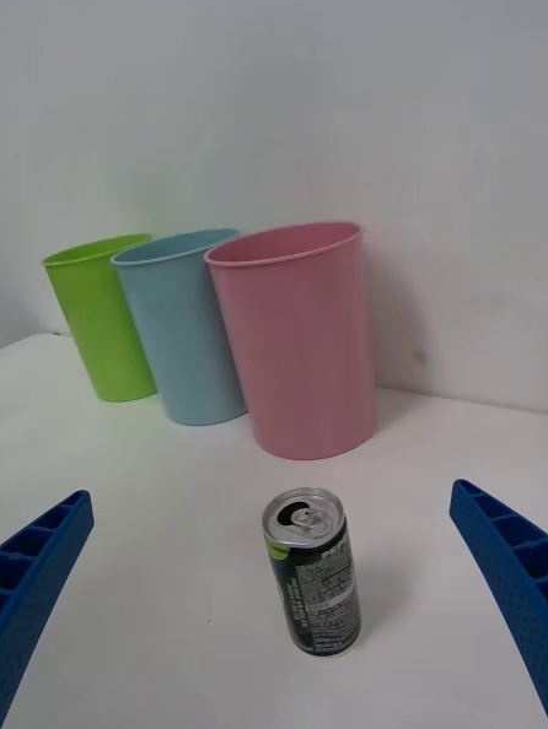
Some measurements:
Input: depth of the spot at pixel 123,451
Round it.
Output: 0.60 meters
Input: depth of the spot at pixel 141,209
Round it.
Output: 0.75 meters
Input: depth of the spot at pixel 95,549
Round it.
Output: 0.45 meters
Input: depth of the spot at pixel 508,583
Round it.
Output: 0.10 meters
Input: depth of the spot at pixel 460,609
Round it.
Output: 0.34 meters
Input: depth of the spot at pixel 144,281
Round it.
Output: 0.54 meters
